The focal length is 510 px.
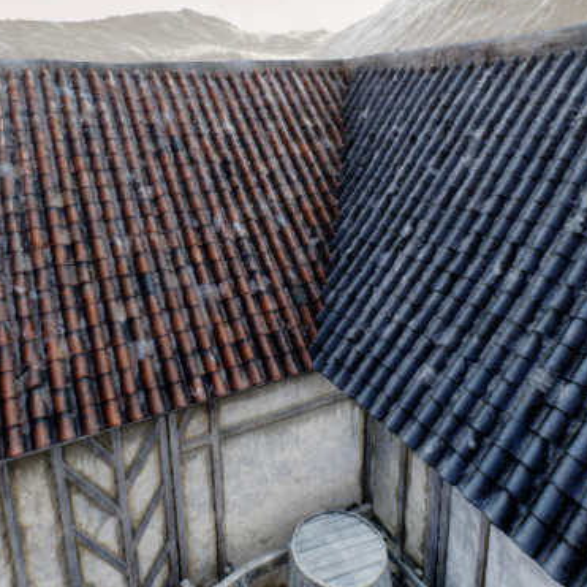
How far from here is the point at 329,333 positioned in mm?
5204

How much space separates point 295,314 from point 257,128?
256 cm

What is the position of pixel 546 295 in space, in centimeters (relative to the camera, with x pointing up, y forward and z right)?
(2, 386, 181)

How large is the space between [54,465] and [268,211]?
3305 mm

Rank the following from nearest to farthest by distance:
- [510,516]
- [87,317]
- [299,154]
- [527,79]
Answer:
[510,516] < [87,317] < [527,79] < [299,154]

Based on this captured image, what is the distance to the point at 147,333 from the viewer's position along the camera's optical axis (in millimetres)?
4716

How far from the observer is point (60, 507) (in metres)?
4.42

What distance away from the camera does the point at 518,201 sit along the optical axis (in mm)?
4314

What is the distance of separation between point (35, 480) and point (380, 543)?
3345 mm

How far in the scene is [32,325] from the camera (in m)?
4.35

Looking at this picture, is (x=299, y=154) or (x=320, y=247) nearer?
(x=320, y=247)

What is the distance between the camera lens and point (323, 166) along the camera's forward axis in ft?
21.1

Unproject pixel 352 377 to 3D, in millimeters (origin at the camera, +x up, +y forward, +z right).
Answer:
(-715, 4776, 507)

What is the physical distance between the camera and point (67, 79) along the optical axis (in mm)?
5624

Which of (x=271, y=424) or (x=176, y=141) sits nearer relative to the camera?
(x=271, y=424)

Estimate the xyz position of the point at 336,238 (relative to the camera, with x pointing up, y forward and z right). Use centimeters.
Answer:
(67, 583, 48)

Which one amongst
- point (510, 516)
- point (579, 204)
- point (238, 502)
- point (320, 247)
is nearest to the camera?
point (510, 516)

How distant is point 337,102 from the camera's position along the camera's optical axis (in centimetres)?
710

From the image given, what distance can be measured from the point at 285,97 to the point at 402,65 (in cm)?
161

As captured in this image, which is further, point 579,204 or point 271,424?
point 271,424

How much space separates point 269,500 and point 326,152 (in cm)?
417

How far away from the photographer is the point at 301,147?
644 centimetres

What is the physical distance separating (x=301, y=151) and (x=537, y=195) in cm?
309
